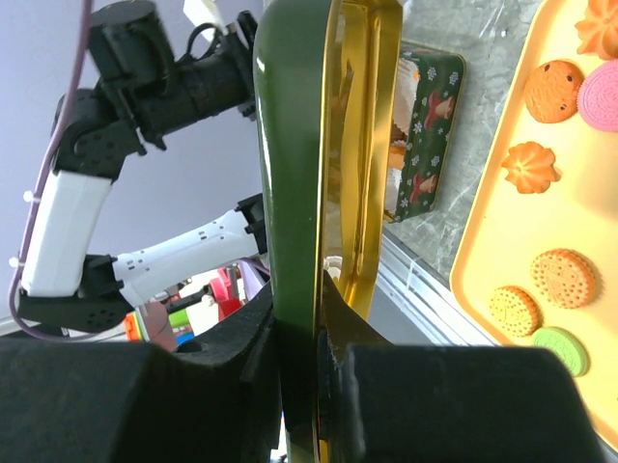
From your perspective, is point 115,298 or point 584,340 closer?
point 584,340

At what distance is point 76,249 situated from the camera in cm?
42.8

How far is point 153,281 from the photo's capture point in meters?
0.523

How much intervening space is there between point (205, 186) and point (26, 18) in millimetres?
401

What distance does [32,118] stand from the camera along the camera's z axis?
62.4cm

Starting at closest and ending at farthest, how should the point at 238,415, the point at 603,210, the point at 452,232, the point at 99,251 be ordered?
the point at 238,415, the point at 603,210, the point at 452,232, the point at 99,251

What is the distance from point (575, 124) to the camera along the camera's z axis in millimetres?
269

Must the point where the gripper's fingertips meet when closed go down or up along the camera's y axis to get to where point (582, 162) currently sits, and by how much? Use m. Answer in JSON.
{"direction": "up", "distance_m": 0.067}

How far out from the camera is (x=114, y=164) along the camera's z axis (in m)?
0.378

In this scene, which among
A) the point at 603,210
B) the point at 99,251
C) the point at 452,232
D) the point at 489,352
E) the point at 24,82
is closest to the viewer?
the point at 489,352

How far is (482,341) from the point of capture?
0.411 m

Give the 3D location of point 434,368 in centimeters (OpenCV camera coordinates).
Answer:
(1.0, 1.2, 3.2)

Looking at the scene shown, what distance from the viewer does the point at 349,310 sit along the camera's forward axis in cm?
9.9

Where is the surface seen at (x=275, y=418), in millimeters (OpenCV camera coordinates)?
(-11, 50, 100)

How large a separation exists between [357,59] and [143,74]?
0.883ft

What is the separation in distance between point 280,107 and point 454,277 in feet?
1.244

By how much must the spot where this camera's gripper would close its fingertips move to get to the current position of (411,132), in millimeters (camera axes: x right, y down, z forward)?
(94, -108, 202)

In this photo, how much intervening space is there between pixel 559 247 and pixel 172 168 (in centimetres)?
70.1

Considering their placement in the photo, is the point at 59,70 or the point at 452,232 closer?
the point at 452,232

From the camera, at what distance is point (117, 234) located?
2.627 ft

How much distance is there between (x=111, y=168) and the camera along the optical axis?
38.0 centimetres

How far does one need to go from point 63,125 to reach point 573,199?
0.436 meters

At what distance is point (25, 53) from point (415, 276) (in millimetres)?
670

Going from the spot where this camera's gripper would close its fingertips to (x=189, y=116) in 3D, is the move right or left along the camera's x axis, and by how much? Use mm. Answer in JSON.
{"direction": "left", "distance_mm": 125}

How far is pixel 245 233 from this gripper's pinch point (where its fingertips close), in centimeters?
41.7

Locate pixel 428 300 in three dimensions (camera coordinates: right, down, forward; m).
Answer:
(0.141, 0.090, 0.477)

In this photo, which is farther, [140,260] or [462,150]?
[140,260]
